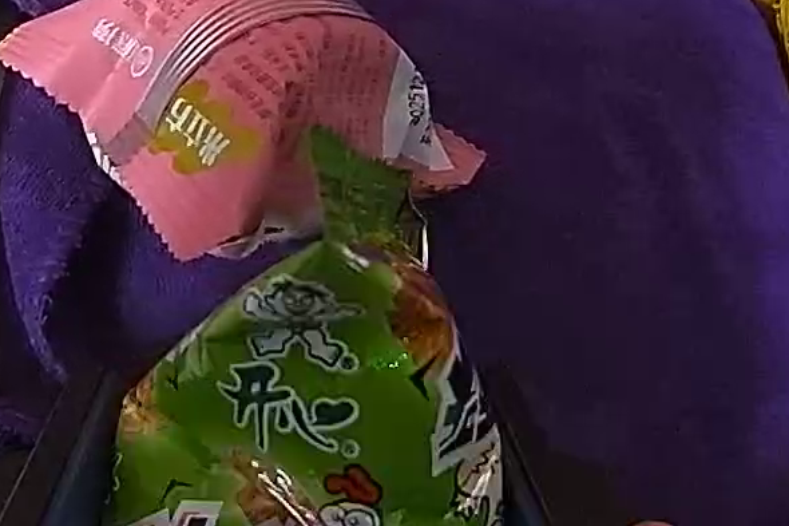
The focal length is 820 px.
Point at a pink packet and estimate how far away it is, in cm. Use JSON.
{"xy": [240, 99], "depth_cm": 13.9}
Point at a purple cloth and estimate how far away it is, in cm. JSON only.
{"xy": [575, 72], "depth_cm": 22.0}
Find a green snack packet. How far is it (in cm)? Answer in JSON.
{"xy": [318, 514], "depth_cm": 8.6}
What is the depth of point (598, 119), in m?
0.21
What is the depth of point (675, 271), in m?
0.20
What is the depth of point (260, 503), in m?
0.09
